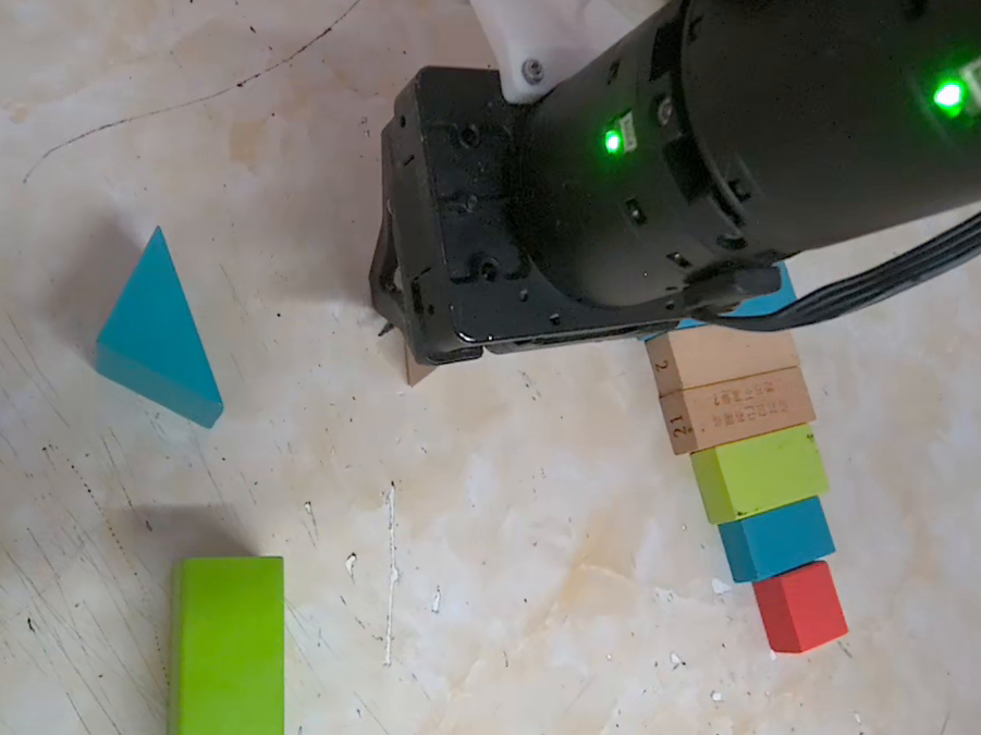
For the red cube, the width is 34mm.
